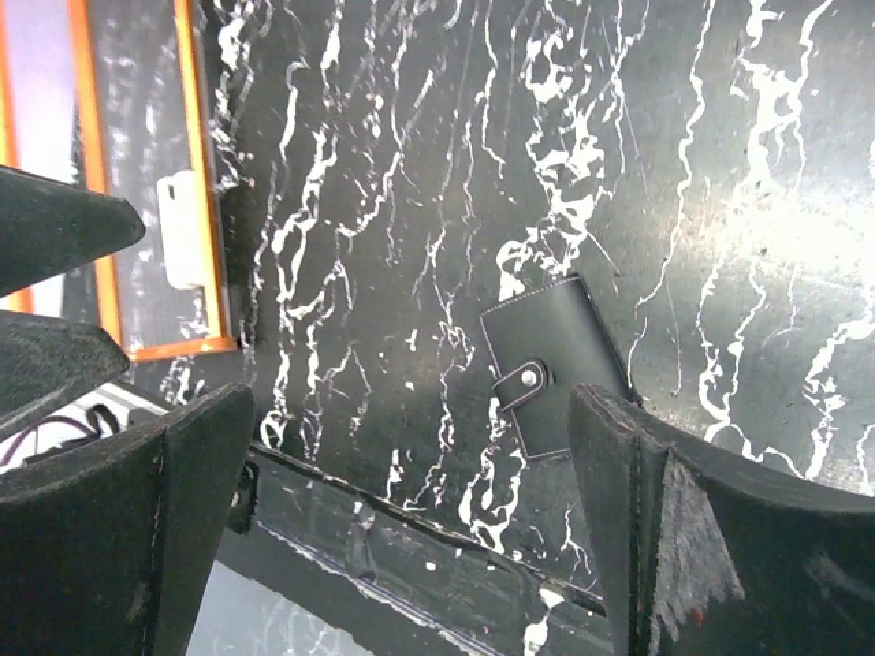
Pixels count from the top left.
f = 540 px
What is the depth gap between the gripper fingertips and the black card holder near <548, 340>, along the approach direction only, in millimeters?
131 mm

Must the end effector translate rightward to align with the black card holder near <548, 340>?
yes

